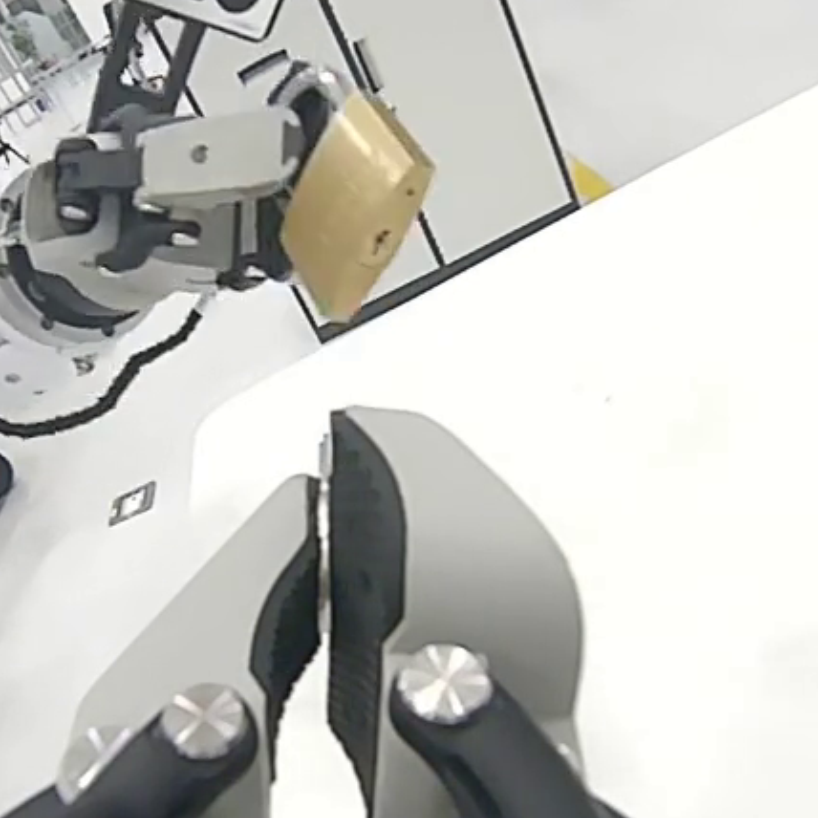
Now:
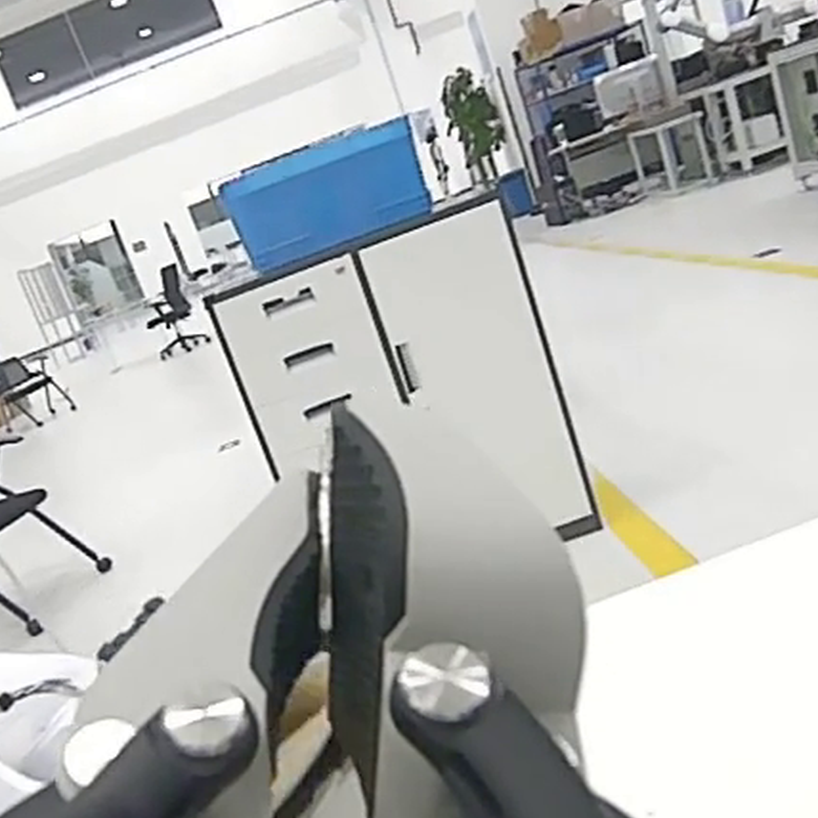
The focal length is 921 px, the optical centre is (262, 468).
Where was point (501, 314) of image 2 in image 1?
[465, 2]
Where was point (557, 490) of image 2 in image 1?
[532, 186]
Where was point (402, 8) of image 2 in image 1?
out of view
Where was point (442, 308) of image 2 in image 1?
out of view
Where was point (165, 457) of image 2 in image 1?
hidden
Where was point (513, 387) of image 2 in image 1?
[480, 72]
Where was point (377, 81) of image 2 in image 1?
out of view
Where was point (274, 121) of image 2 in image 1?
out of view
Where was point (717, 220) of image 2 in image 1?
out of view
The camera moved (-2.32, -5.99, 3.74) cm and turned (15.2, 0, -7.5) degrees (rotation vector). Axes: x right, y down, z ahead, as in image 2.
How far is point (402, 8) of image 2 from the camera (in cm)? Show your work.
Match in image 1: out of view, so can't triangulate
Depth ≈ 647.2 cm
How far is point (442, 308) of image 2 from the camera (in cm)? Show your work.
Match in image 1: out of view, so can't triangulate
Depth ≈ 206.3 cm
